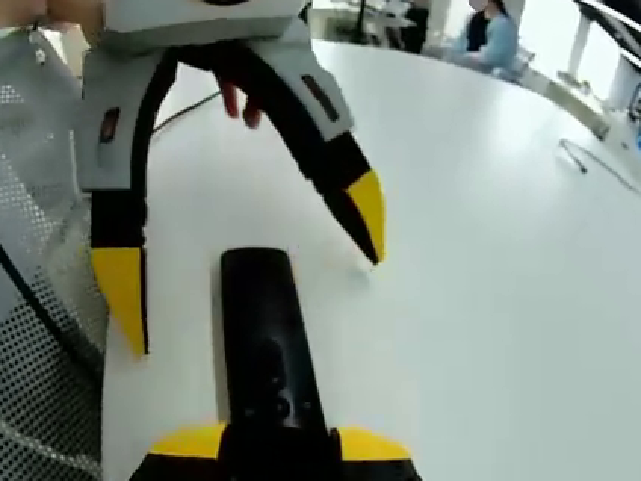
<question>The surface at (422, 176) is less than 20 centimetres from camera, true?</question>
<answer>nope</answer>
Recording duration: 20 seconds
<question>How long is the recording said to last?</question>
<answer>The recording lasts 20 seconds.</answer>
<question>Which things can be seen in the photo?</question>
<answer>There are yellow-tipped gripper jaws, a long black object, a white table, cables, a perforated mesh surface and people in the background.</answer>
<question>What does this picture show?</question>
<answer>Gripper jaws with yellow tips are positioned around a long black object on a white table, with people and windows in the background.</answer>
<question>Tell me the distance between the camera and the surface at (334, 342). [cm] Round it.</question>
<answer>15 centimetres</answer>
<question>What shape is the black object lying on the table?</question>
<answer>It is long and narrow, with rounded corners at its far end.</answer>
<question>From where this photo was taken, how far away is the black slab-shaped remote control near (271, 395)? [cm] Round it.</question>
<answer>11 centimetres</answer>
